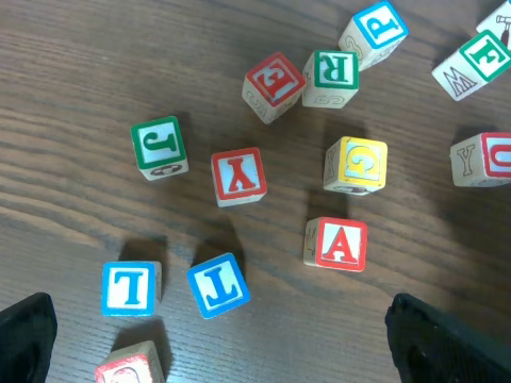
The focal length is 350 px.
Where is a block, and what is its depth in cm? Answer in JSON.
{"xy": [214, 277], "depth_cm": 20.2}
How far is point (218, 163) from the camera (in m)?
0.21
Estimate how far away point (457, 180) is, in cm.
24.3
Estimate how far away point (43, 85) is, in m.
0.25
